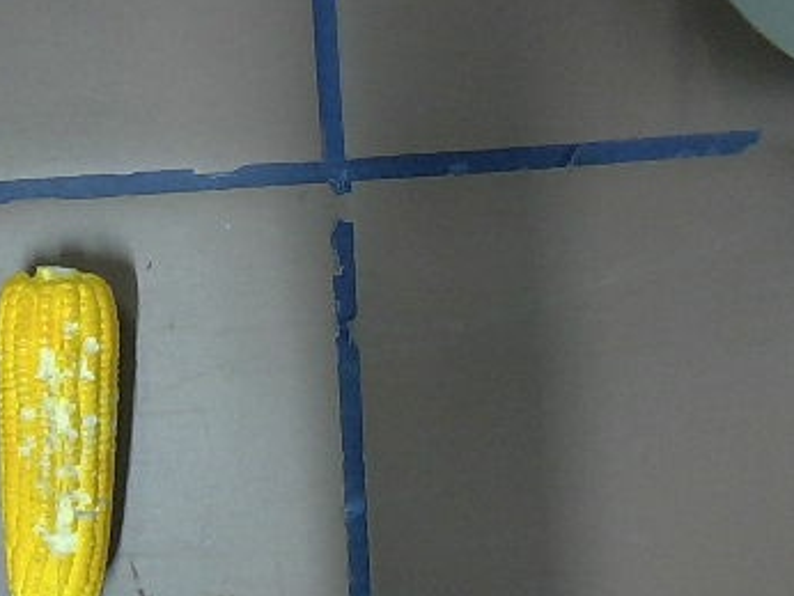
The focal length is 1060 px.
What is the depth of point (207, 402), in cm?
48.7
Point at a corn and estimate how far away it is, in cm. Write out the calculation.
Position in the image: (58, 315)
Opposite edges: (1, 469), (113, 469)
Size in pixels = 113 - 1 = 112 px
Physical size ~ 4.7 cm
Distance = focal length * physical size / size in pixels = 1060 * 4.7 / 112 = 44.5 cm
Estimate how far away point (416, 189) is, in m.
0.469
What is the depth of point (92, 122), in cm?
46.4
